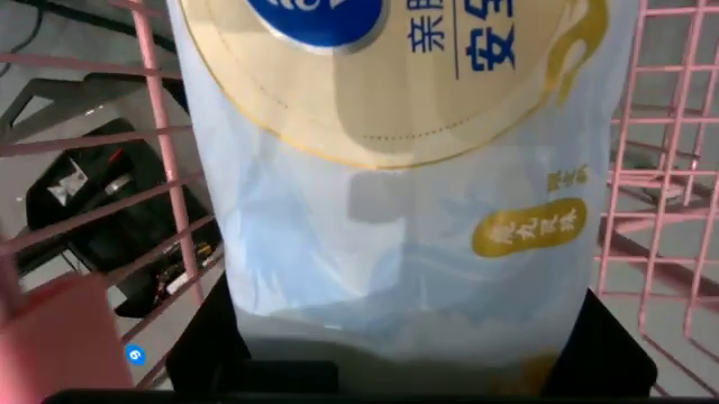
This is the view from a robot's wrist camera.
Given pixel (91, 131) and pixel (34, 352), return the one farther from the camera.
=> pixel (91, 131)
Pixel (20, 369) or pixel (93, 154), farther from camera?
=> pixel (93, 154)
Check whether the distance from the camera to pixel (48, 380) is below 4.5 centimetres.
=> no
